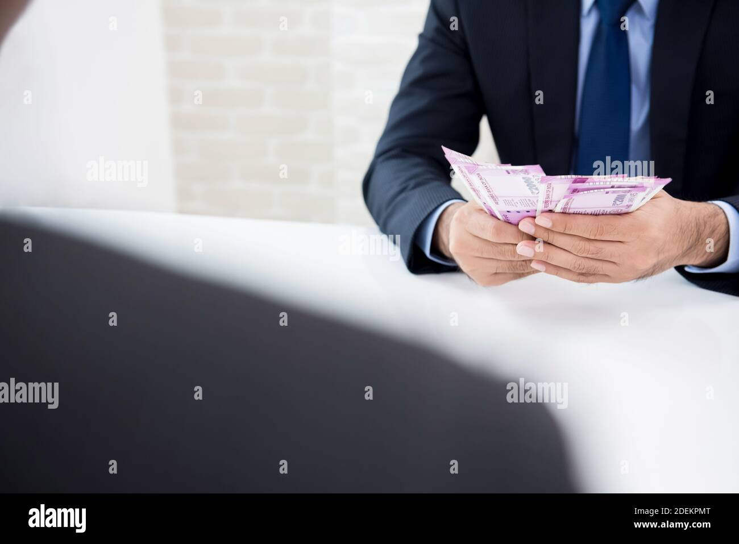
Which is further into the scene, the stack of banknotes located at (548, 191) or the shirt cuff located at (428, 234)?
It's the shirt cuff.
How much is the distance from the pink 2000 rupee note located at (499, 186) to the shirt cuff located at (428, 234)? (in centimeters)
Straight line: 19.4 cm.
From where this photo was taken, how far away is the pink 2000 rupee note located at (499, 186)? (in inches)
Estimated at 33.2 in.
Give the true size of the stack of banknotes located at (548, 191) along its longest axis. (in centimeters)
Looks like 18.9 cm.
